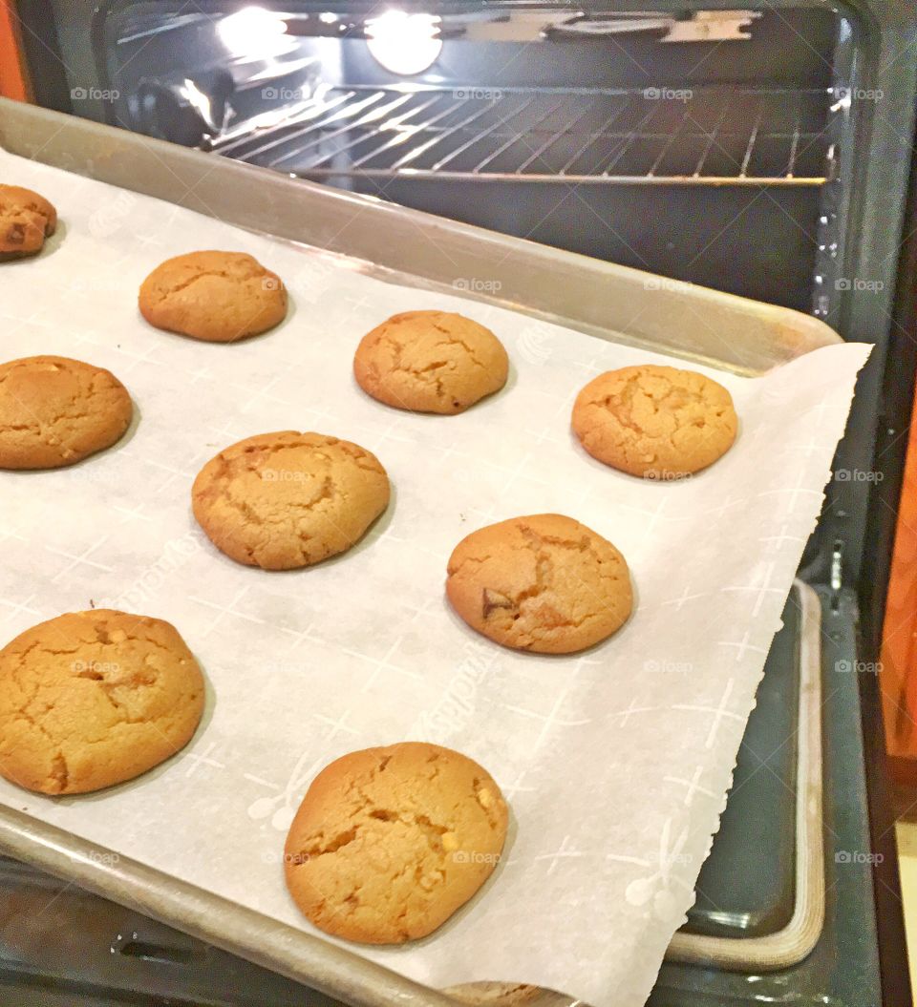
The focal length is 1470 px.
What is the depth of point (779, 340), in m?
1.14
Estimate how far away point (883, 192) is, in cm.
100.0
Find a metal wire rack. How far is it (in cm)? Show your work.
Pixel: (549, 135)
Edge pixels: (212, 145), (826, 135)
Size in the image = √((826 - 212)² + (145 - 135)²) = 614 px
Real size ≈ 53.2 cm
Distance = focal length × real size / size in the image = 1470 × 53.2 / 614 = 127.4 cm
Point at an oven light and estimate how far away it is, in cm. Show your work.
Pixel: (404, 41)
Edge pixels: (366, 33), (441, 49)
Size in the image = √((441 - 366)² + (49 - 33)²) = 77 px
Real size ≈ 6.7 cm
Distance = focal length × real size / size in the image = 1470 × 6.7 / 77 = 127.9 cm
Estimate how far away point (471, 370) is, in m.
1.17
